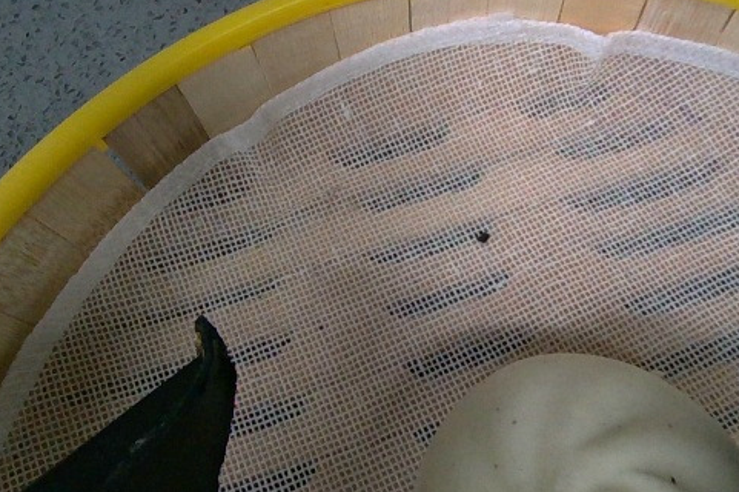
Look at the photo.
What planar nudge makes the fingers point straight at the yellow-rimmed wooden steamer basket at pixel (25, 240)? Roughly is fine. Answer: left 0.08 m; up 0.01 m
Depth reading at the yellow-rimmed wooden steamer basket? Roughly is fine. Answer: about 0.11 m
